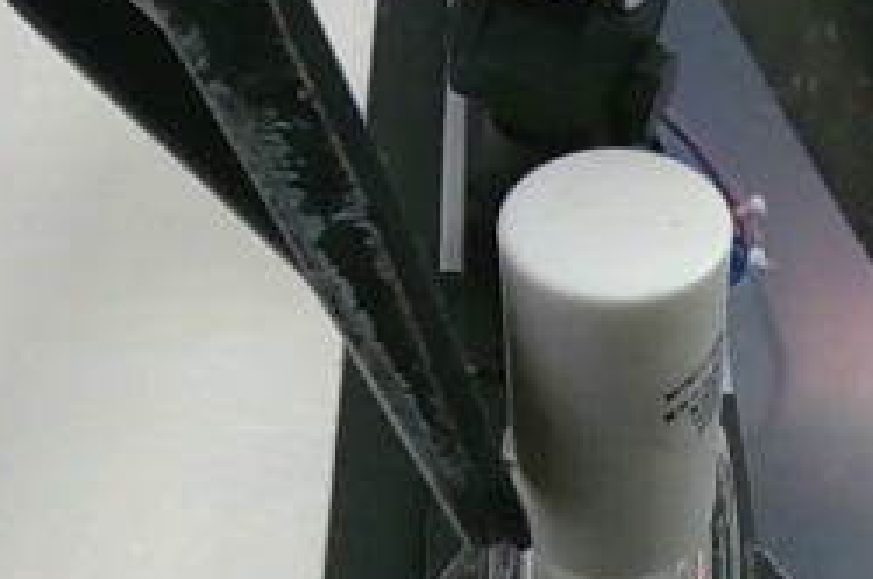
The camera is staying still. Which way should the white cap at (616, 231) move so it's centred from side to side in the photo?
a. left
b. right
a.
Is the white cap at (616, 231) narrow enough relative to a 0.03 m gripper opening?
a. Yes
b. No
a.
